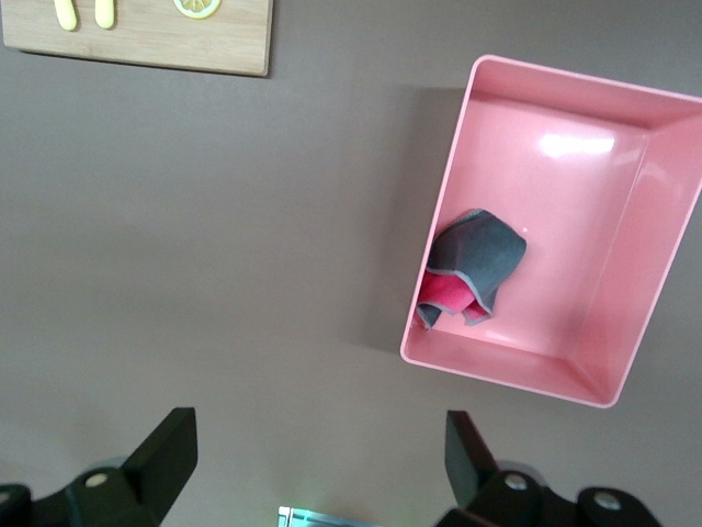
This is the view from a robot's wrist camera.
Query: Depth of the point at x=59, y=259 from the viewer? I need it in cm. Round it.
Result: 58
Query: From where this photo was taken, how far away is the point at x=675, y=279? I need it in cm. Round it.
Result: 51
Query: Camera distance of the point at x=180, y=505? I need it in cm. Round it.
Result: 65
Query: Camera distance of the point at x=580, y=198? I need it in cm. Round it.
Result: 50
Query: Can you tell how far the point at x=514, y=230 is from the camera? I need it in cm. Round it.
Result: 52
Query: i need the depth for the point at x=139, y=294
I need it in cm. Round it.
Result: 58
Query: Looking at this photo, what's the depth of the point at x=565, y=271? I need it in cm. Round it.
Result: 52
Query: Distance, the point at x=139, y=294 to the point at x=580, y=198? I need it in cm. Round it.
Result: 58
